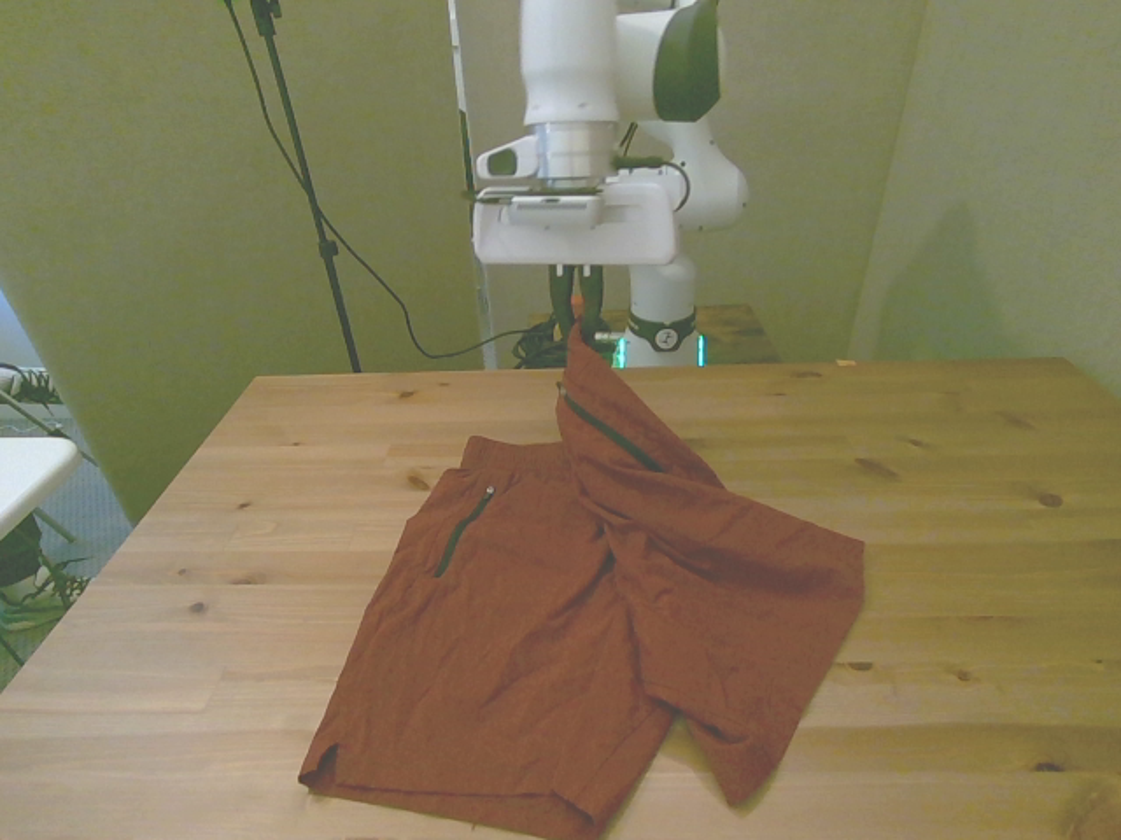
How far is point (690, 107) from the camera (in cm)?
64.4
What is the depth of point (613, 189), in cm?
61.8
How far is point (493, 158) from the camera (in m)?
0.62
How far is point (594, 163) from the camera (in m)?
0.60
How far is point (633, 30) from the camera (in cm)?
62.7
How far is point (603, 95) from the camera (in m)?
0.59
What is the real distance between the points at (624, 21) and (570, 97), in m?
0.12
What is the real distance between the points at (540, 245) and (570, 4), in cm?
20.0
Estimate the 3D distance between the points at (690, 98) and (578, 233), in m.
0.16
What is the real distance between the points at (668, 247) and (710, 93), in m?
0.16
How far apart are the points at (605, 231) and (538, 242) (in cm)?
6.6
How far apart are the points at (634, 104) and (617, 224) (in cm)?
12.7
